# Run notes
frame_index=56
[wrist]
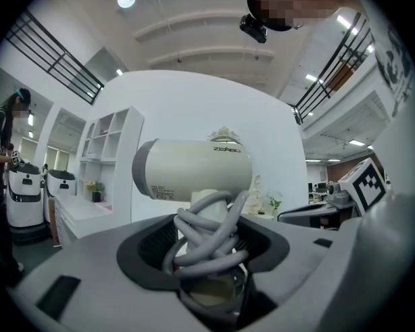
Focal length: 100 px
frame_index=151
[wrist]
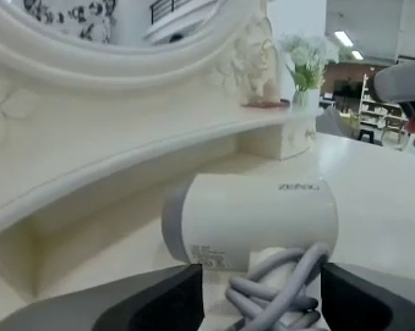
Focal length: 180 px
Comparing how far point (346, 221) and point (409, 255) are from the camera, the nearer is point (409, 255).
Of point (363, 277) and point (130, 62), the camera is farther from point (130, 62).
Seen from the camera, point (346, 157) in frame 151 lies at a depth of 13 inches.
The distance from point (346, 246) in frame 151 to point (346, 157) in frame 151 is 10 inches.
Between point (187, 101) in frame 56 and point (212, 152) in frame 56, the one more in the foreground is point (212, 152) in frame 56.
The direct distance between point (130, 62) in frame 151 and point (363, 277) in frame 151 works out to 11 inches.
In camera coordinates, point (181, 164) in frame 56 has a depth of 4 inches.
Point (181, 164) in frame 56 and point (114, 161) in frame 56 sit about 44 inches from each other.
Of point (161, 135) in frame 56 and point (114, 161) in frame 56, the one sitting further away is point (161, 135) in frame 56.
